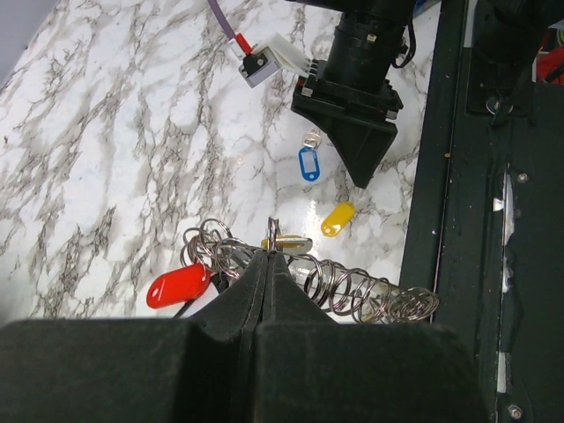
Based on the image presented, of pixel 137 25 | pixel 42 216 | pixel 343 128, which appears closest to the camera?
pixel 343 128

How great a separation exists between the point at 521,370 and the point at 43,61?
0.828m

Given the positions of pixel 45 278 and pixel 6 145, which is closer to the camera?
pixel 45 278

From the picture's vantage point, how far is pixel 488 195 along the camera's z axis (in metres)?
0.388

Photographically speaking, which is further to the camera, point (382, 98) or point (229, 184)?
point (229, 184)

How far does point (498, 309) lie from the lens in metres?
0.342

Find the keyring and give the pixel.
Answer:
(275, 233)

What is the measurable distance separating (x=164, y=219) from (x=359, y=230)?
248 millimetres

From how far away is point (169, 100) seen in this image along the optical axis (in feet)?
1.715

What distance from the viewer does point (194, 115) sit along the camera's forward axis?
502mm

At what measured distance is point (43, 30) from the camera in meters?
0.643

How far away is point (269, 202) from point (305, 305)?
346mm

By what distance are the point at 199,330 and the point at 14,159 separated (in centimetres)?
64.8

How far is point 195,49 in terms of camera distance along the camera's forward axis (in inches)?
21.79

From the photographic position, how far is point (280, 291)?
0.321 feet

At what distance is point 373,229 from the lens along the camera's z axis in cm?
39.5

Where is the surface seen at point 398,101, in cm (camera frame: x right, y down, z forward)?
(10.4, -10.3, 31.1)

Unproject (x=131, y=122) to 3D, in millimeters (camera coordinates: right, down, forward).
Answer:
(-230, -140, 518)
